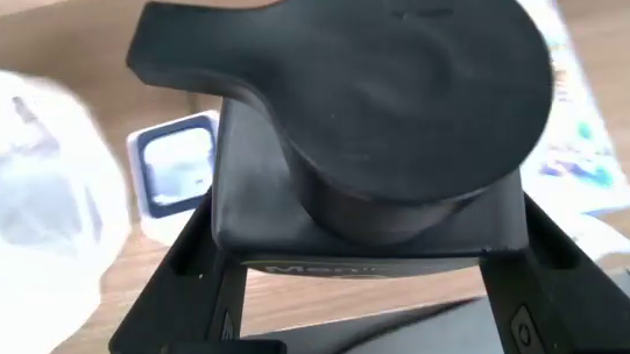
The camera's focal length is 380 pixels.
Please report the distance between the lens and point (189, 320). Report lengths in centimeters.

That's 7.3 centimeters.

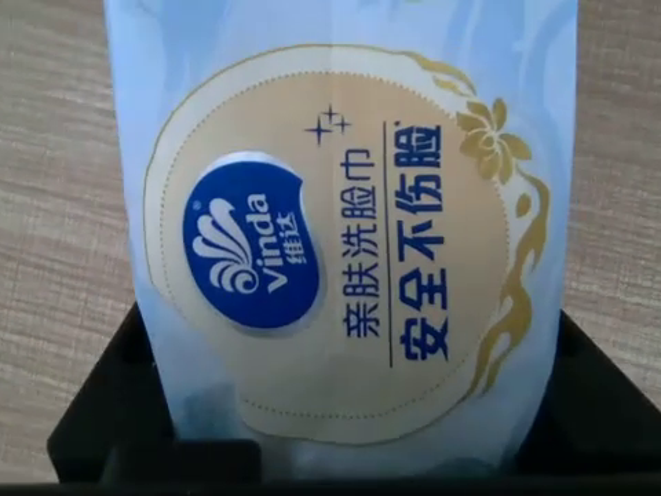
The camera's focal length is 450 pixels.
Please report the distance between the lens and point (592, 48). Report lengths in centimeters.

That's 16.4 centimeters.

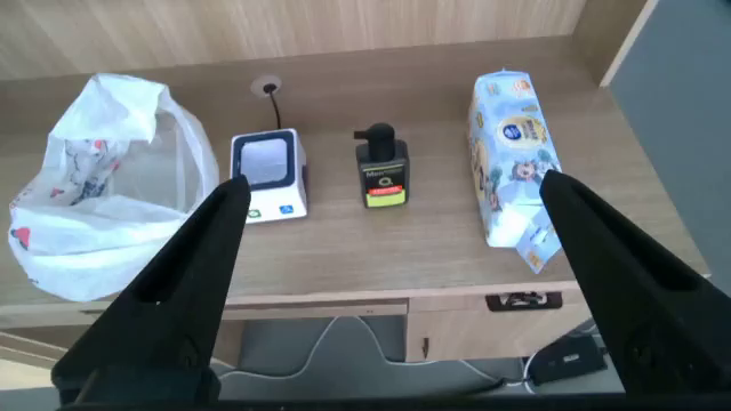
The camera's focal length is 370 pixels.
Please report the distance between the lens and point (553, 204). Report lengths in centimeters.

That's 10.8 centimeters.

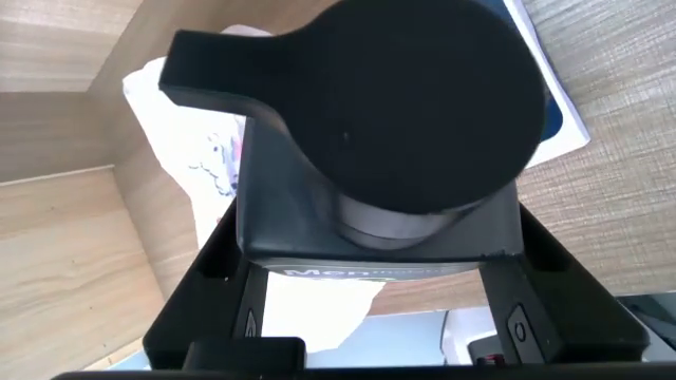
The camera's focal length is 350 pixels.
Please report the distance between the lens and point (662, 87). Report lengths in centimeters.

That's 19.7 centimeters.

